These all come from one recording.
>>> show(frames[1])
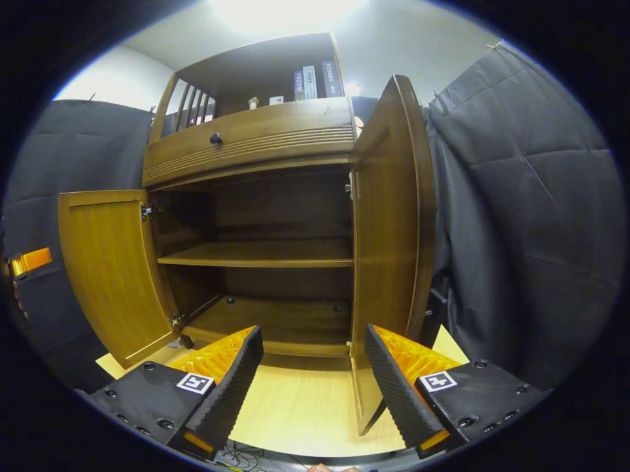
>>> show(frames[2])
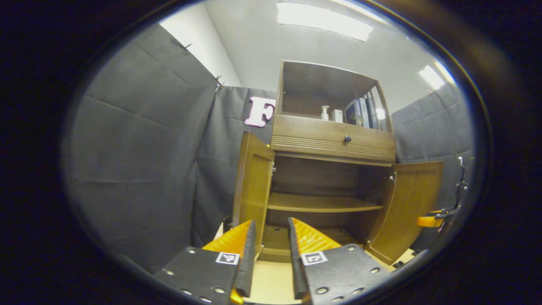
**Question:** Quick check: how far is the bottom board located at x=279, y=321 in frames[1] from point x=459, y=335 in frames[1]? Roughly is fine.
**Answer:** approximately 1.03 meters

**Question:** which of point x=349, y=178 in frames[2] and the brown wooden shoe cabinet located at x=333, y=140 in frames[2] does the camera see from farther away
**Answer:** point x=349, y=178 in frames[2]

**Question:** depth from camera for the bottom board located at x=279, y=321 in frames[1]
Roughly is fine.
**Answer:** approximately 0.66 meters

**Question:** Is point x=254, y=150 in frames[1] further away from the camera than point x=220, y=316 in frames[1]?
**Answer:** no

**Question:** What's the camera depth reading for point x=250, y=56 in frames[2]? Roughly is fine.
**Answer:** approximately 1.35 meters

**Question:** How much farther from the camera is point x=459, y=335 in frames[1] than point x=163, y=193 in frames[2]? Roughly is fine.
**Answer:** 0.25 meters

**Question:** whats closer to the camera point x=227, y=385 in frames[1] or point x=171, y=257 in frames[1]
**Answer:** point x=227, y=385 in frames[1]

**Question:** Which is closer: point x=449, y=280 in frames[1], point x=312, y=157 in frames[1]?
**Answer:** point x=312, y=157 in frames[1]

